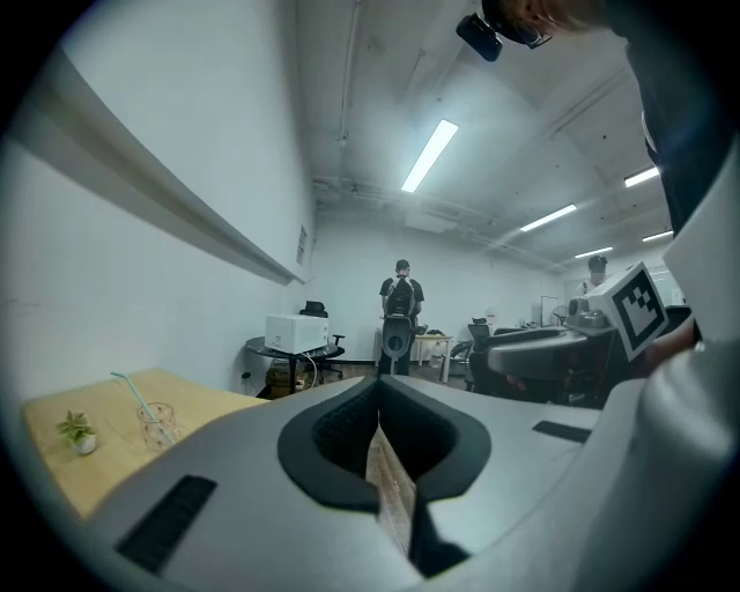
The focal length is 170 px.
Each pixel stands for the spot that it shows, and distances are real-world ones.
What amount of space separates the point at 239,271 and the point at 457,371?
338.9 cm

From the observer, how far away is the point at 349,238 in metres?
3.299

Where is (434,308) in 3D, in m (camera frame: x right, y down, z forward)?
(1.277, 0.286, 3.481)

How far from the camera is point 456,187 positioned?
2.434m

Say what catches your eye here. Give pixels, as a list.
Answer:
- small green plant (78, 430)
- cup (156, 426)
- straw (140, 400)

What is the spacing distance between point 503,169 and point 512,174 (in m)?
0.188

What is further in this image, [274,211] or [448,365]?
[448,365]

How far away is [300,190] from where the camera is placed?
6.241 ft

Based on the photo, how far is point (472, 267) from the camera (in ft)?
12.234

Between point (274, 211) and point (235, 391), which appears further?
point (274, 211)

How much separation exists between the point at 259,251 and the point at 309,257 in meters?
1.748

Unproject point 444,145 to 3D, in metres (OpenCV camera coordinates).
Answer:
(0.771, -1.596, 1.446)

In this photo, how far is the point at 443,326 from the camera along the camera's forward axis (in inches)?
136.83

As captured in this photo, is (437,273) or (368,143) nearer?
(368,143)

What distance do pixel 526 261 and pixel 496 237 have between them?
1711 mm

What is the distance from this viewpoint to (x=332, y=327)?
3.104m

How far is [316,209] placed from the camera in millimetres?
3016

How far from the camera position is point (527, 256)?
12.890 feet
